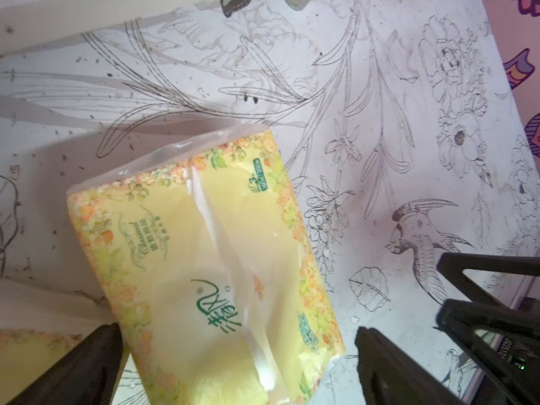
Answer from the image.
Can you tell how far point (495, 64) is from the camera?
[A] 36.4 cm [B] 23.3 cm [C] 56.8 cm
A
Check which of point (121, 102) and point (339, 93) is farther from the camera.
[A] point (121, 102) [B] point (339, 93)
B
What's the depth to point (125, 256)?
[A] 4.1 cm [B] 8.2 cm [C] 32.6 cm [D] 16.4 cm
B
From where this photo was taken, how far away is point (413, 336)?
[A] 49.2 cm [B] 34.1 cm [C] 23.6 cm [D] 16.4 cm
C
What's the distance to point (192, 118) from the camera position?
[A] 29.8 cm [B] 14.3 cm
B
